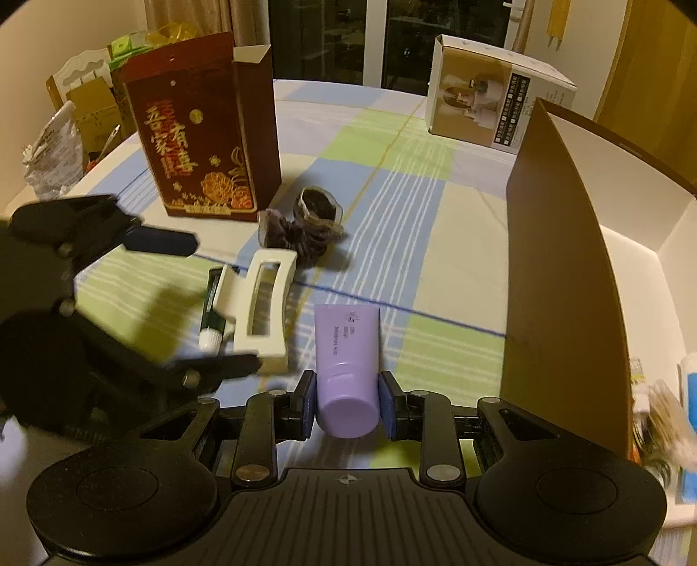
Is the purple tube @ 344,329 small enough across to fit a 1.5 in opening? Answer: yes
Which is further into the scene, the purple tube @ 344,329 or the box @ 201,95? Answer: the box
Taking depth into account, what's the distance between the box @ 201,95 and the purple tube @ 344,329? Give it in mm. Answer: 192 mm
